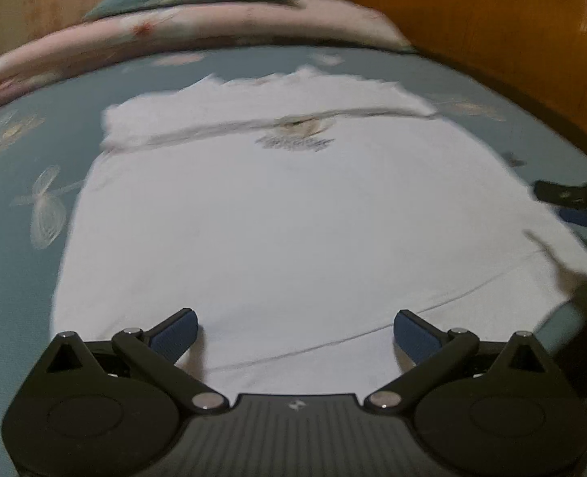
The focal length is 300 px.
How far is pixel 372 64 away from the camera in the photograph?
2.231 feet

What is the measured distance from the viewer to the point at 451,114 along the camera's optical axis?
17.31 inches

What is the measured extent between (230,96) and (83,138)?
221 millimetres

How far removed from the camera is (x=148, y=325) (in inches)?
5.76

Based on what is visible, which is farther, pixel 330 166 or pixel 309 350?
pixel 330 166

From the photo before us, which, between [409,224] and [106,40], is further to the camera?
[106,40]

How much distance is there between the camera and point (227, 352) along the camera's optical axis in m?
0.141

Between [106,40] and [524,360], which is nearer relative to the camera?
[524,360]

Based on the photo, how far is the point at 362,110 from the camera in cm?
36.3

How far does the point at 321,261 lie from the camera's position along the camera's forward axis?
0.187m

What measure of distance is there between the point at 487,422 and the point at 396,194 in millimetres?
217

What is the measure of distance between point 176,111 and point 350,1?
161.8cm

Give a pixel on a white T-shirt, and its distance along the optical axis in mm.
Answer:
(283, 219), 215 mm

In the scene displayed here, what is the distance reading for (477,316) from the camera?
16.1cm

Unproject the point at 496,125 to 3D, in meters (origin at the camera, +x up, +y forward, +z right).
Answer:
(0.212, 0.441, 0.378)

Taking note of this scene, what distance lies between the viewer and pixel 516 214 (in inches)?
9.46

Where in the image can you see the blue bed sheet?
[12,219]

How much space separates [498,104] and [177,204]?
772 millimetres

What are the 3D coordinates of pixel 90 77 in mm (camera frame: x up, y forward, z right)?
(468, 632, -591)

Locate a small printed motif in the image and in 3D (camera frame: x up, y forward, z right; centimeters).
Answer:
[295, 140], at (10.2, 30.3, 0.2)
